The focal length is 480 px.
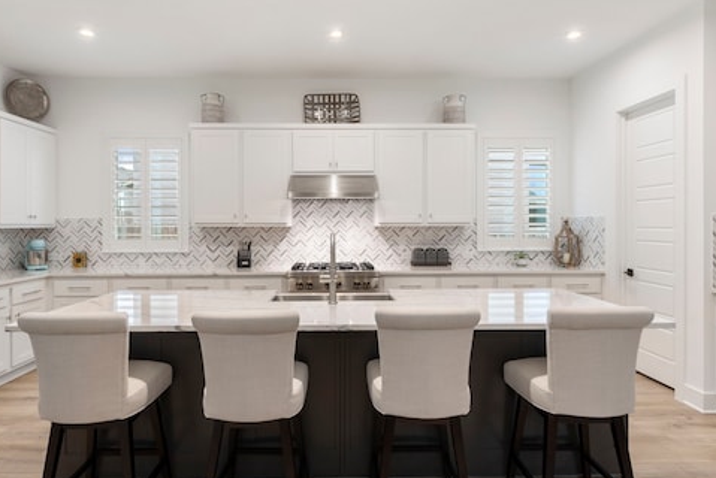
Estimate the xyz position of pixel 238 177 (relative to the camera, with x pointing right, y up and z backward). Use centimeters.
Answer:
(-129, 67, -505)

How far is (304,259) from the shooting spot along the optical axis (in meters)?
5.42

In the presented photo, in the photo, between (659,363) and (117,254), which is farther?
(117,254)

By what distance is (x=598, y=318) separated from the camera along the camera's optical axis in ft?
6.77

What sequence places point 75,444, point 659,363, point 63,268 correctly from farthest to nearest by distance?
1. point 63,268
2. point 659,363
3. point 75,444

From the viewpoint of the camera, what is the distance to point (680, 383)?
387cm

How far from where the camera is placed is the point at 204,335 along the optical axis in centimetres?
198

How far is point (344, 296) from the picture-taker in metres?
3.92

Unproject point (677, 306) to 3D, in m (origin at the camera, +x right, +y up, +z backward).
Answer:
(2.51, -0.53, -3.89)

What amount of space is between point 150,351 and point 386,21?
307cm

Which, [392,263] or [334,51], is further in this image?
[392,263]

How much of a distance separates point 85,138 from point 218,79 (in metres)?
1.64

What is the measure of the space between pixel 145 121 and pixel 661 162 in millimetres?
5174

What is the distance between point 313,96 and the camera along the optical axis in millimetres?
5272

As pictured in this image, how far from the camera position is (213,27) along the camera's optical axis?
396 cm

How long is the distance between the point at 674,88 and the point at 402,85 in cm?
260

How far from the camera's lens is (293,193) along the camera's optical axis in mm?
4983

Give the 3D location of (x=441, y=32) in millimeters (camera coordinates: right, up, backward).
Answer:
(719, 1798, -4153)

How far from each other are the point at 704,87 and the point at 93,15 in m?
4.70

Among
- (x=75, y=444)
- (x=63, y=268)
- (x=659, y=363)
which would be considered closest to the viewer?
(x=75, y=444)

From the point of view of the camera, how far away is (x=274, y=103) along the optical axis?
536 centimetres

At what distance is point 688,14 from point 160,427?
15.4ft

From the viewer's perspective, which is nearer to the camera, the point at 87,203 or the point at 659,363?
the point at 659,363
